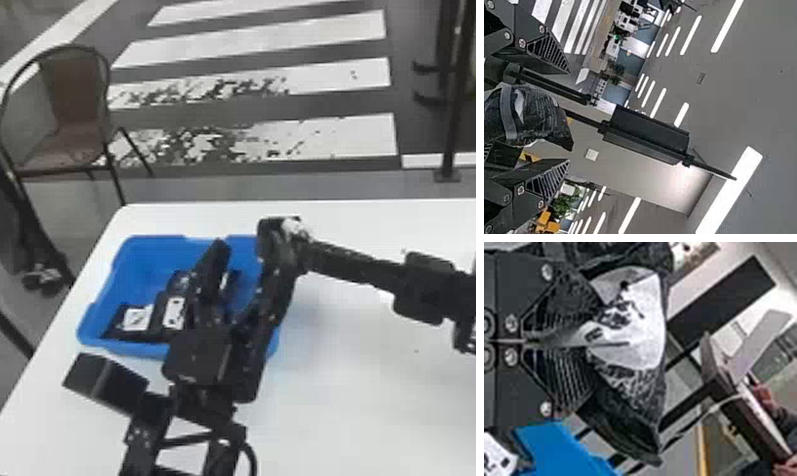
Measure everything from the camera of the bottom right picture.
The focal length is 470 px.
The scene depth at point (739, 288) is 7.03 m.
In camera coordinates, point (713, 385) has a depth of 1.27 m.
Measured in 3D, the distance from point (761, 436) to point (687, 297) is 5.99 m.
Point (722, 245) sits deeper in the scene than point (761, 436), by 5.75 m.
The scene depth at point (491, 455) is 0.43 m.
Point (687, 297) sits 7.12 m from the camera.
